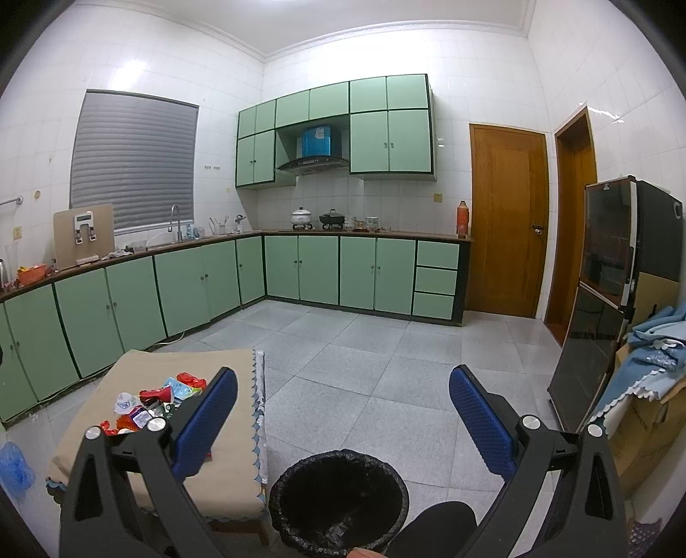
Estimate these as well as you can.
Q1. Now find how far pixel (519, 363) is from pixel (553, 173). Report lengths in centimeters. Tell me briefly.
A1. The straight-line distance between pixel (553, 173) and pixel (519, 363) is 201.7 cm.

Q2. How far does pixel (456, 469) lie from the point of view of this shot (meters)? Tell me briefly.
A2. Pixel (456, 469) sits 0.841 m from the camera.

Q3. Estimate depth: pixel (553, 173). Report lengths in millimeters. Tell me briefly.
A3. From the viewpoint of this photo, pixel (553, 173) is 1890 mm away.

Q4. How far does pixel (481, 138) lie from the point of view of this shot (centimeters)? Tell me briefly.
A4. The distance between the lens and pixel (481, 138) is 214.5 cm.

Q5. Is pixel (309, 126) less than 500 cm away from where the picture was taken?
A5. Yes.

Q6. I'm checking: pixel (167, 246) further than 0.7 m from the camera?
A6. Yes.

